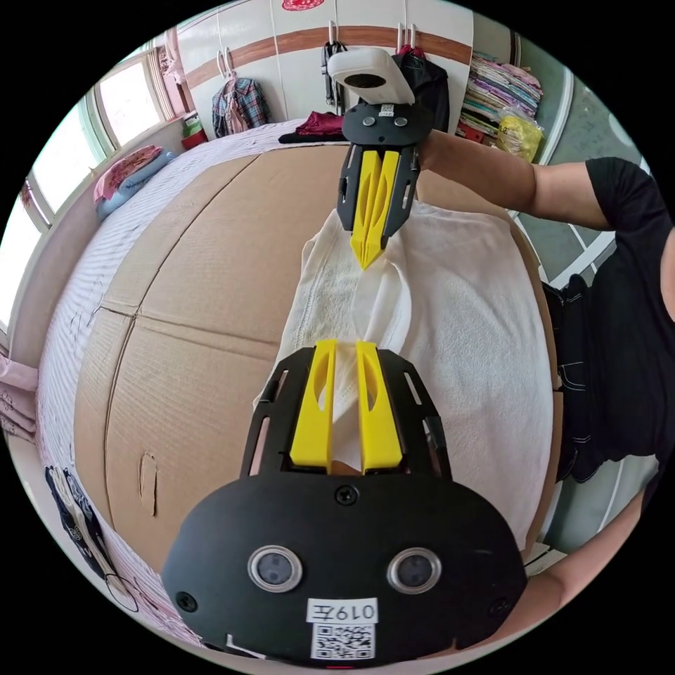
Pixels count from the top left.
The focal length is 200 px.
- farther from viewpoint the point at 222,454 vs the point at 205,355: point at 205,355
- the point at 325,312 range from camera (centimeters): 28.8
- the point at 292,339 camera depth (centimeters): 27.3
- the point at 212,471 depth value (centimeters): 22.1
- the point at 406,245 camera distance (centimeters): 33.5
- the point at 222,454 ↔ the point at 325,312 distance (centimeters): 26.3
